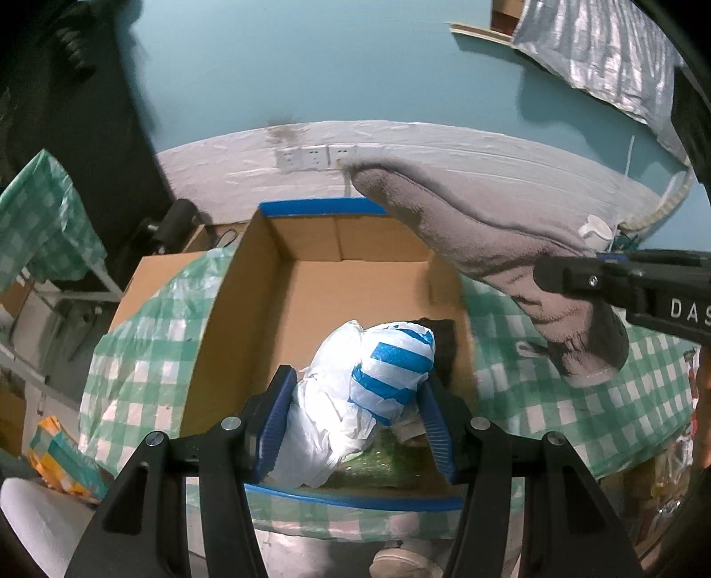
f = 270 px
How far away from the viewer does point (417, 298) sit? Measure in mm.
350

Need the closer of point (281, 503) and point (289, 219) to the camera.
point (281, 503)

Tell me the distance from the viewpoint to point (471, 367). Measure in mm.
181

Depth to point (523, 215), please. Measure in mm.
108

